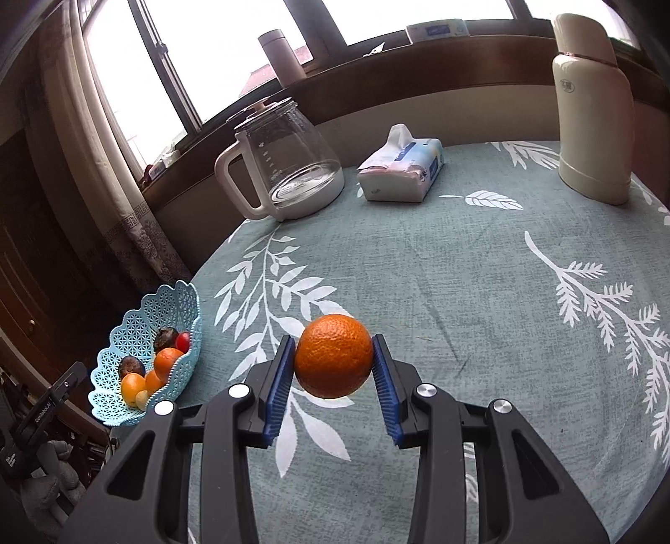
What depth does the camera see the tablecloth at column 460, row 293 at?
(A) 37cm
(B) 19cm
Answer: B
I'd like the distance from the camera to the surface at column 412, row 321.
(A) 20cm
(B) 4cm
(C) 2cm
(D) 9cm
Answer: A
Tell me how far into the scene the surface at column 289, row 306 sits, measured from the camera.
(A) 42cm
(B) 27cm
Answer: B
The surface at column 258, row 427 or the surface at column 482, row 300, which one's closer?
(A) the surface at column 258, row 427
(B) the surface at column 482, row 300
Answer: A
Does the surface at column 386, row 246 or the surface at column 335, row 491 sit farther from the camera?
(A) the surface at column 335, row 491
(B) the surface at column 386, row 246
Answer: B
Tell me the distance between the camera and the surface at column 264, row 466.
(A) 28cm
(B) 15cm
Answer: B
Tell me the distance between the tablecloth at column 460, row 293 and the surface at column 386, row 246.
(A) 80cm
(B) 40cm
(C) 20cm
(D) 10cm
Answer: D
